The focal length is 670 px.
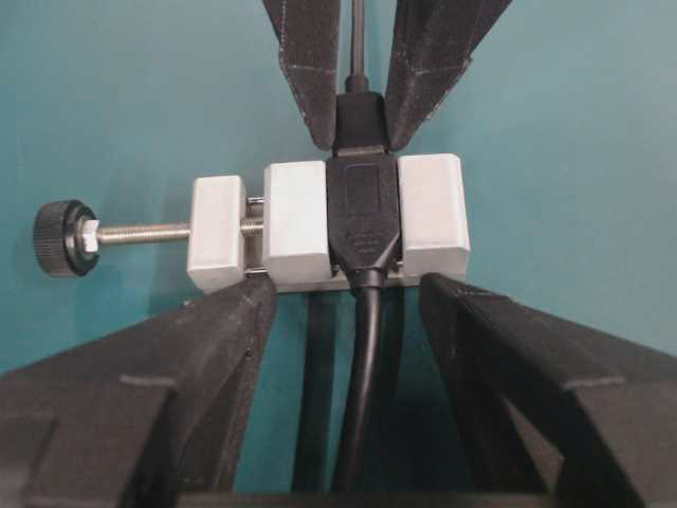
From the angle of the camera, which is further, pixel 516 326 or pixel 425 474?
pixel 425 474

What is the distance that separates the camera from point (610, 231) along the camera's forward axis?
6.77 inches

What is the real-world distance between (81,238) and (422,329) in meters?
0.086

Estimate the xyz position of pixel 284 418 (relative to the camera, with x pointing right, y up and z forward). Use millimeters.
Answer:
(-10, -40, 159)

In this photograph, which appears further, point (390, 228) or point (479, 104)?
point (479, 104)

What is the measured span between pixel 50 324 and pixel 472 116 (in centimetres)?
12.8

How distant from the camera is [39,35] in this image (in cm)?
22.0

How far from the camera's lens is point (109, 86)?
0.682 ft

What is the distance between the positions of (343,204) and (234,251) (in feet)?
0.091

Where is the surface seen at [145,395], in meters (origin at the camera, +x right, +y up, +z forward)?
(-0.023, -0.018, 0.084)

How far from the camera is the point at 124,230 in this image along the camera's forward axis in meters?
0.165

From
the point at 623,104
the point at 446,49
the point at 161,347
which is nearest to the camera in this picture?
the point at 161,347

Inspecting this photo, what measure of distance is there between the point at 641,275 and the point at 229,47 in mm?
136

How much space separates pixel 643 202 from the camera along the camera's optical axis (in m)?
0.174

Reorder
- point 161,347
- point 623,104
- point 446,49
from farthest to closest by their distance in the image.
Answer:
1. point 623,104
2. point 446,49
3. point 161,347

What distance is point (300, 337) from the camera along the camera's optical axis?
16.7 centimetres

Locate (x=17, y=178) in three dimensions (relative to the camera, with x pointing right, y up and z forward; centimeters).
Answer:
(-9.0, 2.1, 19.6)

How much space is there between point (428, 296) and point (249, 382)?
0.047m

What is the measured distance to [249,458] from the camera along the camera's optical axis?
15.6 cm

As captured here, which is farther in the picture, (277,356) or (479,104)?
(479,104)

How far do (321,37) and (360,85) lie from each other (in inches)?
1.76

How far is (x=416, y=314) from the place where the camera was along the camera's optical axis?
0.167 metres

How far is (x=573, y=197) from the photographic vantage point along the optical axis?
0.581 feet
